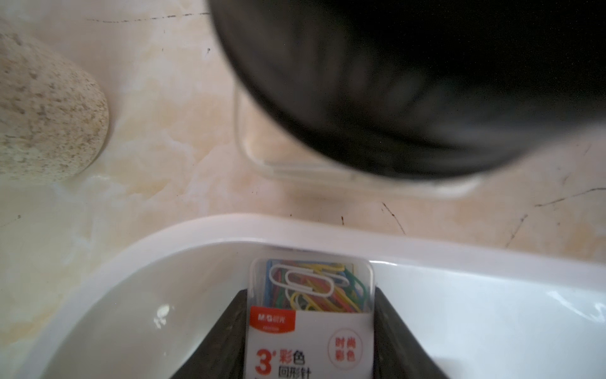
> I need to center on the white rounded plastic storage box @ x=503, y=315. Shift left or right? Return JSON.
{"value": "right"}
> I'd like the distance from the camera to the white rounded plastic storage box @ x=503, y=315. Measure in centimetres. Return JSON.
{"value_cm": 9.9}
